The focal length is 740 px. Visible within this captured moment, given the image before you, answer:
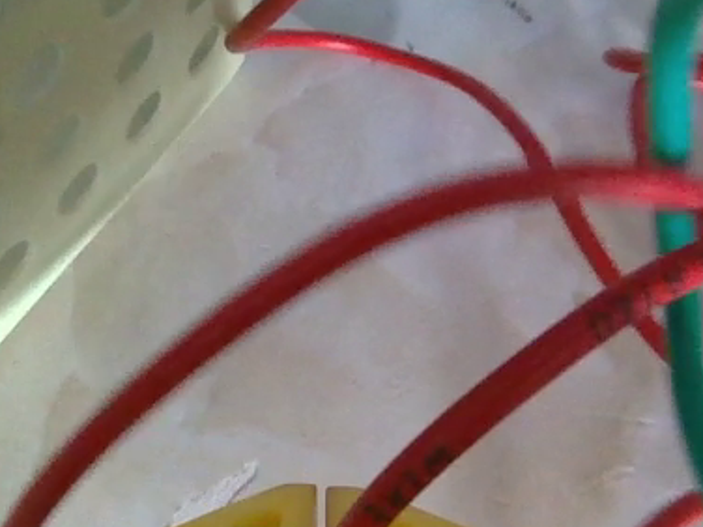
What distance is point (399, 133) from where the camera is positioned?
138 mm

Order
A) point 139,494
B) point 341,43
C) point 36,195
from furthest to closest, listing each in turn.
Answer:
point 341,43
point 139,494
point 36,195

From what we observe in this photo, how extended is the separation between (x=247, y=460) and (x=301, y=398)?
13 millimetres

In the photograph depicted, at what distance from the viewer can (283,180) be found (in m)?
0.13

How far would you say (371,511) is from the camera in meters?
0.07

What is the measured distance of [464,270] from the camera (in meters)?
0.13

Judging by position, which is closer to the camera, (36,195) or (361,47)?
(36,195)

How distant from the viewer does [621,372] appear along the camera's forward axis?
0.13m

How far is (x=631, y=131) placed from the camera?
14.5 centimetres

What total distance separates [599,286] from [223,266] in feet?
0.22

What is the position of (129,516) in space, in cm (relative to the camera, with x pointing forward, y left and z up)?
(11.1, 3.4, -3.9)

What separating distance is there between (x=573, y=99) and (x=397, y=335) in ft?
0.20

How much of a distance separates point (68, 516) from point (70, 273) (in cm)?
3.9

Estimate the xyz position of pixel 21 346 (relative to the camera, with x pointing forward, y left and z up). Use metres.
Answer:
(0.117, 0.054, -0.014)

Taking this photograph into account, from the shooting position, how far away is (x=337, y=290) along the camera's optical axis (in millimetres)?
127

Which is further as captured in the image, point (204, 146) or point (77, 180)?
point (204, 146)

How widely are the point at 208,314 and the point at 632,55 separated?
101 millimetres

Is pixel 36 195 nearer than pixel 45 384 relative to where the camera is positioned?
Yes

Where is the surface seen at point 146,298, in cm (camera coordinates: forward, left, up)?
(12.2, 3.4, -0.6)

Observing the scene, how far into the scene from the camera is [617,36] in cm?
15.2

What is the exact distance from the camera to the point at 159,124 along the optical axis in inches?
4.63

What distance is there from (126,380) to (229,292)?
0.02m

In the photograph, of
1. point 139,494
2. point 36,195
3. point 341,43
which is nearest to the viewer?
point 36,195
